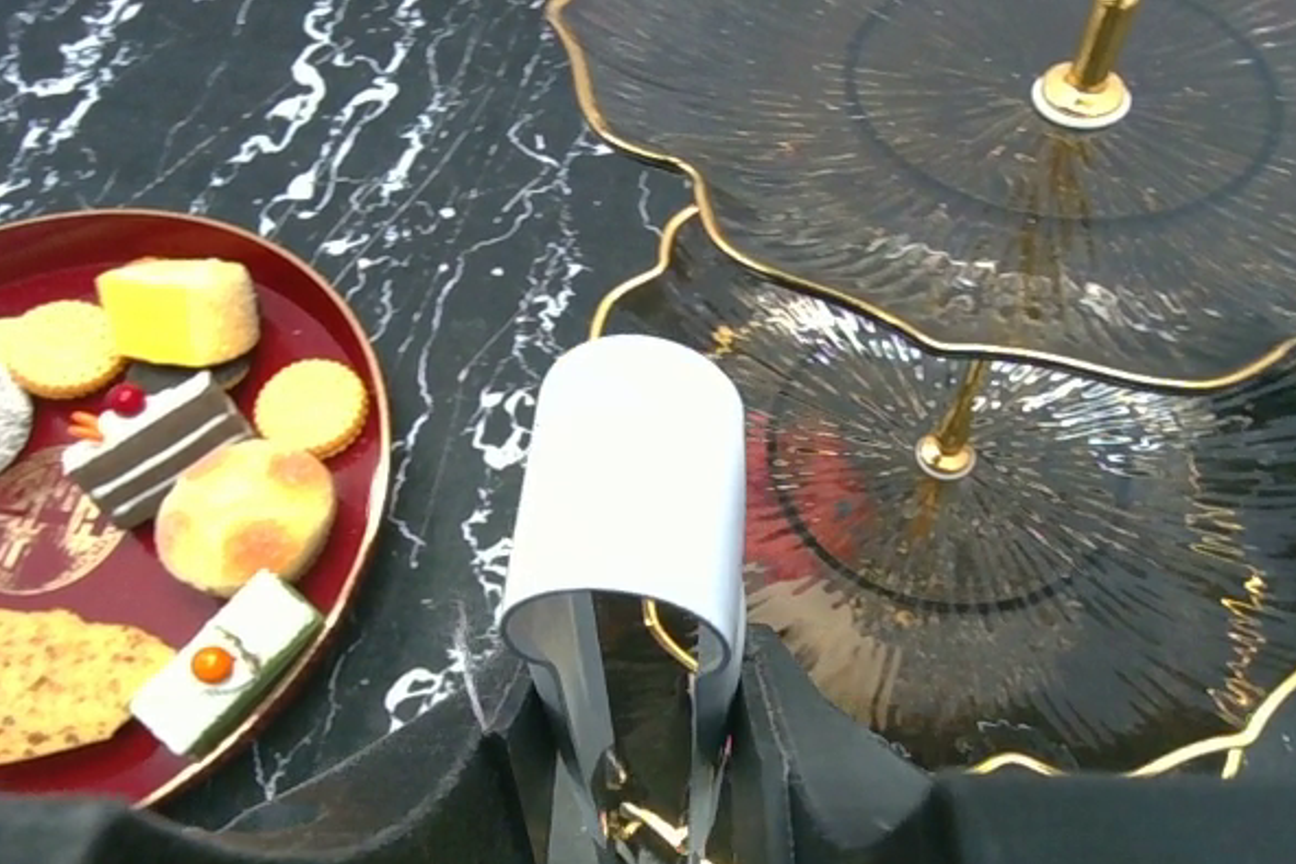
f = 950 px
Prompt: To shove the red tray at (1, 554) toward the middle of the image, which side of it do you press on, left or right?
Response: left

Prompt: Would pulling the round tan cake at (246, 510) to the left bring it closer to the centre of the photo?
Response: no

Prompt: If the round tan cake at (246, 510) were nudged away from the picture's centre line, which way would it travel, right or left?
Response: left

